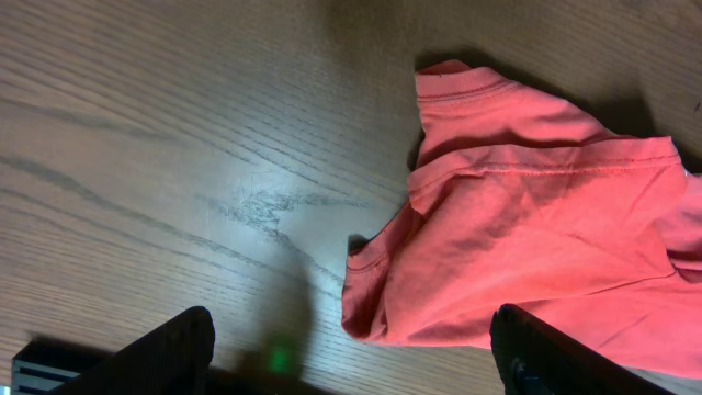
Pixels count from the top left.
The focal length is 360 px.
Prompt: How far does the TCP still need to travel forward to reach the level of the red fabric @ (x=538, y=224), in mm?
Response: 144

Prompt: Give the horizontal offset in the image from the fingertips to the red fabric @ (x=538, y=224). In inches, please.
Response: right by 5.1

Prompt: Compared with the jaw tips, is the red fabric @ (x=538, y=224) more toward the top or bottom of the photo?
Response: top

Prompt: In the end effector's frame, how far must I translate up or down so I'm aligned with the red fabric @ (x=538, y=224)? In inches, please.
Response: down by 2.1

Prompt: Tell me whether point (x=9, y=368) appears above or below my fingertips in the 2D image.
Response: below

